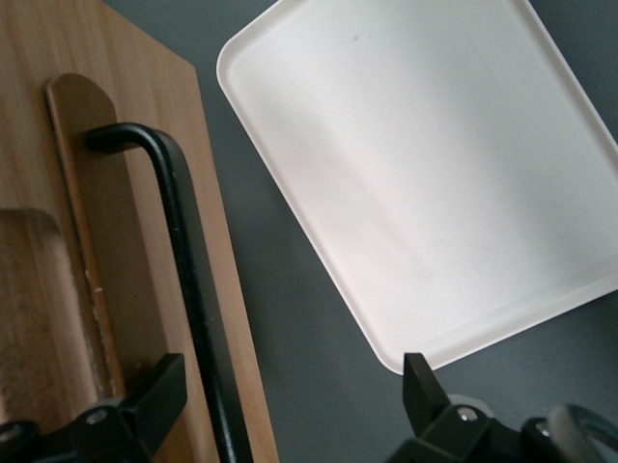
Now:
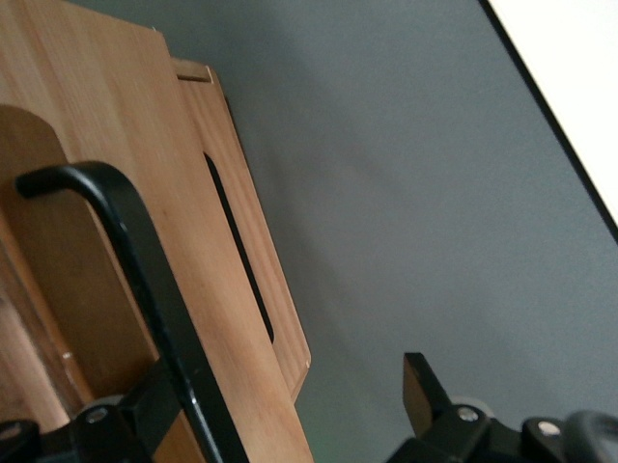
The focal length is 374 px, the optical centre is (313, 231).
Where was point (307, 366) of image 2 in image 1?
hidden
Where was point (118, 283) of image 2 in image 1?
moved
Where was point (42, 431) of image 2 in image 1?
on the gripper
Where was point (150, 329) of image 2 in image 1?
on the gripper
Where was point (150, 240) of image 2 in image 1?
on the gripper
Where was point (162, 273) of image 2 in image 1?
on the gripper
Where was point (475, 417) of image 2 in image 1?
on the gripper
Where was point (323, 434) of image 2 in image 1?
out of view
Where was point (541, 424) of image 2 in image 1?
on the gripper
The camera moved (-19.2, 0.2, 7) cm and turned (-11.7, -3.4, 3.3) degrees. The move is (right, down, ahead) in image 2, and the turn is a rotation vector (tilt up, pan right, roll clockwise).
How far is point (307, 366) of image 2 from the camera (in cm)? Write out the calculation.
In image 1: hidden, so can't triangulate
Estimated depth ≈ 42.6 cm
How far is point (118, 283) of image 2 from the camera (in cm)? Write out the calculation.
In image 1: it moved, so can't triangulate
Estimated depth ≈ 13.2 cm
